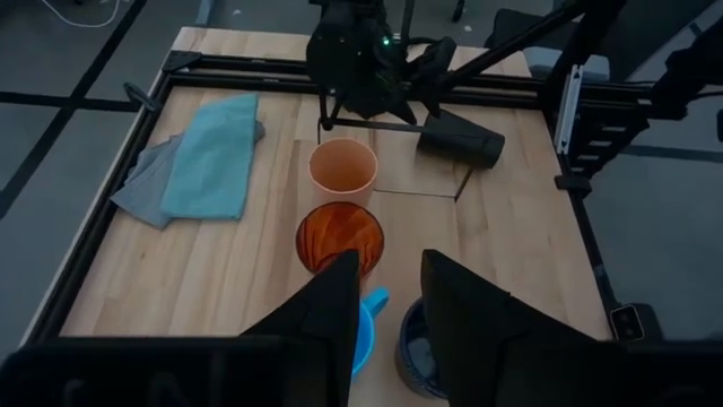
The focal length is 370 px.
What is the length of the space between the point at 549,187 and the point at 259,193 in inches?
19.25

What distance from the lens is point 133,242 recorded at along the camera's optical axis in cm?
52.5

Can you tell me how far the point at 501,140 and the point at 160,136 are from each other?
0.581 meters

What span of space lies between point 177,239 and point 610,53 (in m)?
1.333

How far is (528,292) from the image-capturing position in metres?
0.522

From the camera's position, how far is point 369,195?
0.417 m

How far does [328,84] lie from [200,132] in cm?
29.6

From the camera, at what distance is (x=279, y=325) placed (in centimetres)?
6.3

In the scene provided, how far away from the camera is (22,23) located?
2147 mm

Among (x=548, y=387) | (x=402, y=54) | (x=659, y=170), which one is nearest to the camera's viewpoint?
(x=548, y=387)

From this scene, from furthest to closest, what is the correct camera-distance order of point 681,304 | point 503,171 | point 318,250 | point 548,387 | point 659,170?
point 659,170 → point 681,304 → point 503,171 → point 318,250 → point 548,387

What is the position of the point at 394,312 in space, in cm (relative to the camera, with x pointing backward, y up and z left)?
(-49.3, -14.2, -4.2)

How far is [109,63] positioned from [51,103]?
14.45 inches

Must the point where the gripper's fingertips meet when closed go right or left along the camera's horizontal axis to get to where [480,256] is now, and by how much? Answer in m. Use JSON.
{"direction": "right", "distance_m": 0.165}

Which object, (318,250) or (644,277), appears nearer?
(318,250)

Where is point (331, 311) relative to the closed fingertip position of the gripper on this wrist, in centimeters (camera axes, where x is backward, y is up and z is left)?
(4.2, 0.0, 1.6)

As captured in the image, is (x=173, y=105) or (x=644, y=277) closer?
(x=173, y=105)

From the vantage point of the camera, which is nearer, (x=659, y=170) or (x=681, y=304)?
(x=681, y=304)

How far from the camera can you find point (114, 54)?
205.7cm

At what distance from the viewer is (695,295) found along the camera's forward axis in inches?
54.72

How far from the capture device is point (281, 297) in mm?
496

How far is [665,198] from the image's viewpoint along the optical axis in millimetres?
1635

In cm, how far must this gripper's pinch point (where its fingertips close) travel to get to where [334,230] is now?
29.6

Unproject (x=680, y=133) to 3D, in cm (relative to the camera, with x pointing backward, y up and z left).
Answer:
(-187.0, 37.8, -163.9)

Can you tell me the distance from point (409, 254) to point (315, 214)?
205 millimetres

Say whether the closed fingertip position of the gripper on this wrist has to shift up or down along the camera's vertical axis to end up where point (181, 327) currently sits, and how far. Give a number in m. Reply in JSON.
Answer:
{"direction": "down", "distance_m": 0.136}

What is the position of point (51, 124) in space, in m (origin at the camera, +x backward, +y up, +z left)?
(-1.759, 0.399, 1.521)
